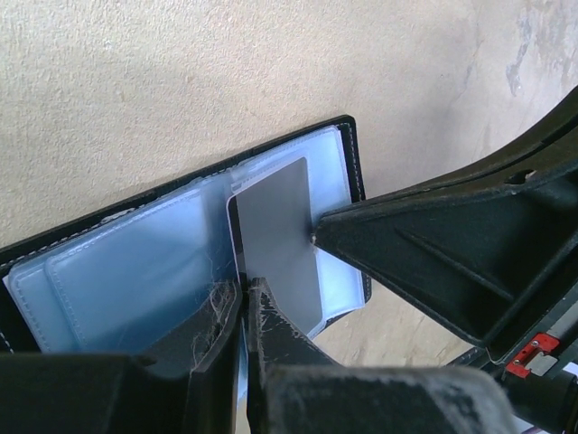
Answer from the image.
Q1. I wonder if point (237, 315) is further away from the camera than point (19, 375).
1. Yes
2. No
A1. 1.

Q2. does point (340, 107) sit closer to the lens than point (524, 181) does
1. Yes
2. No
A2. 2.

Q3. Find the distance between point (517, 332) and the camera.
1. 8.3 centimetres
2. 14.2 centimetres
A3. 2.

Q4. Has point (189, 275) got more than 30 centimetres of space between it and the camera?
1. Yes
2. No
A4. 2.

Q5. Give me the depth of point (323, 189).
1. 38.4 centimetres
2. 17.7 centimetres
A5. 2.

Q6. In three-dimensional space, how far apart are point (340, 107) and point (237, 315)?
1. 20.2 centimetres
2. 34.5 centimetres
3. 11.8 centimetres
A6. 3.

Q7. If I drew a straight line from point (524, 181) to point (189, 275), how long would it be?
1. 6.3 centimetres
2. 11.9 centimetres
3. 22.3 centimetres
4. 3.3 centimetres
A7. 2.

